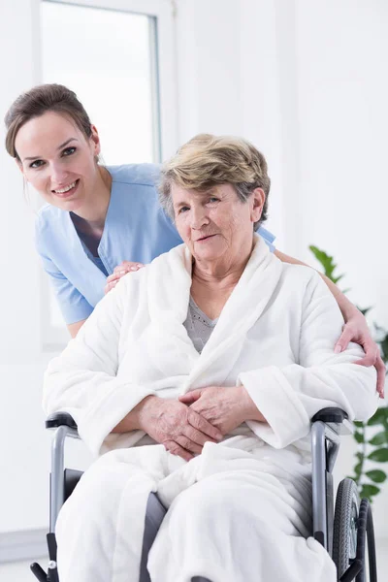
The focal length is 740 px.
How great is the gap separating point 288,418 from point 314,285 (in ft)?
1.28

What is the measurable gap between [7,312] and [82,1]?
1.59 meters

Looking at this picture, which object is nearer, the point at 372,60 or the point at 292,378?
the point at 292,378

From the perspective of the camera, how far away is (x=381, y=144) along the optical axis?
10.2 feet

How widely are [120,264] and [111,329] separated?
1.35ft

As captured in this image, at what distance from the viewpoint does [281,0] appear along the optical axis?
3.60 metres

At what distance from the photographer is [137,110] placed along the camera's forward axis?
3.87 meters

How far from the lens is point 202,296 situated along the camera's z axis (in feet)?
5.71

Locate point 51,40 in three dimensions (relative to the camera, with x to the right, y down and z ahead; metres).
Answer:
(-0.70, -1.23, 3.63)

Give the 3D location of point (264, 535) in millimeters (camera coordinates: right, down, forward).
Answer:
(110, 384, 1164)

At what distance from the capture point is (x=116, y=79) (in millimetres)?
3807

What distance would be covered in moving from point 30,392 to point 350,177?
169 centimetres

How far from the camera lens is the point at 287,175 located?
141 inches

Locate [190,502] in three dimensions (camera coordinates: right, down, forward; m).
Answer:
(-0.01, 0.34, 1.20)

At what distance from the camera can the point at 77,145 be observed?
1.94 metres

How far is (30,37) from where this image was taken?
3.41 m

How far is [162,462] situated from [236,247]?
53 cm

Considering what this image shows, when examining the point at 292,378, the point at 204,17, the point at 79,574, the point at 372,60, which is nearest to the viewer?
the point at 79,574

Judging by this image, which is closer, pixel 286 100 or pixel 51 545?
pixel 51 545

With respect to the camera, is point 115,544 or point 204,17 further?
point 204,17

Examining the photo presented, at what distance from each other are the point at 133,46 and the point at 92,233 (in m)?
2.04

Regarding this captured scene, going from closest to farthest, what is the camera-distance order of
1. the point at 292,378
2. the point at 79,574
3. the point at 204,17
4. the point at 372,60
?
the point at 79,574 → the point at 292,378 → the point at 372,60 → the point at 204,17

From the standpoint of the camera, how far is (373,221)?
3164 millimetres
